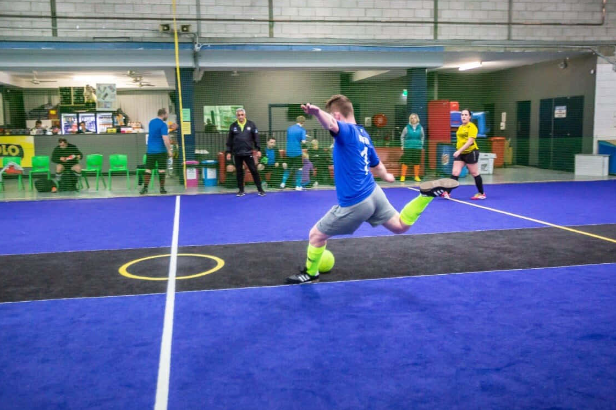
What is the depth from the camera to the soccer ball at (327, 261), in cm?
573.0
